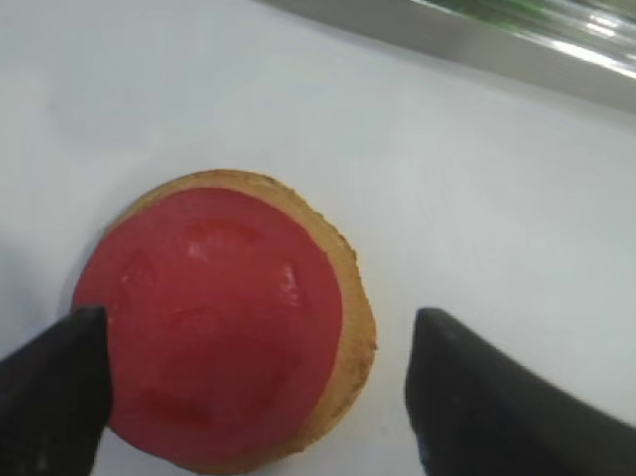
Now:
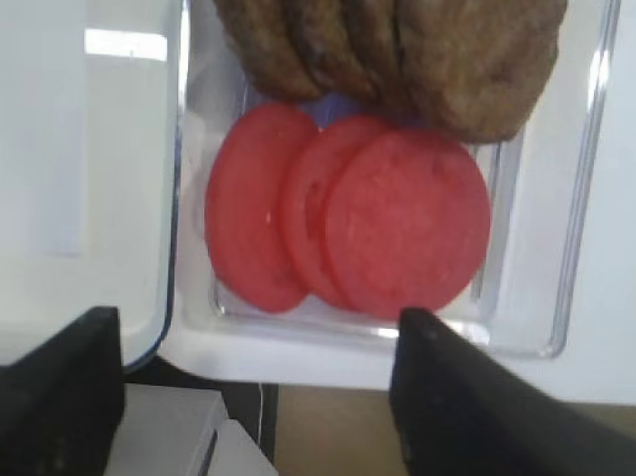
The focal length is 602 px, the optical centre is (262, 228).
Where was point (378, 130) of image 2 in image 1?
out of view
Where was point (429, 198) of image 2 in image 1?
out of view
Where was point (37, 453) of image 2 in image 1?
on the gripper
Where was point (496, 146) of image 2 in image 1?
out of view
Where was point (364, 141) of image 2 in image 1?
out of view
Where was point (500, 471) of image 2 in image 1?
on the gripper
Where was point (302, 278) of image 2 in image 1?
out of view
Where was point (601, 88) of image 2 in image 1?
out of view
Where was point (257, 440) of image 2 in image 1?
out of view
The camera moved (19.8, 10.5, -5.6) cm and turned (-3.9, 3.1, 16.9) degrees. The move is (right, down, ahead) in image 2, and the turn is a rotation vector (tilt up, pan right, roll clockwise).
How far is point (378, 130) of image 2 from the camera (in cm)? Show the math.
Same point in image 1: out of view, so can't triangulate
Depth by eye ≈ 23.8 cm
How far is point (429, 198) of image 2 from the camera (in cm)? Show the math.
Same point in image 1: out of view, so can't triangulate
Depth by eye ≈ 24.7 cm
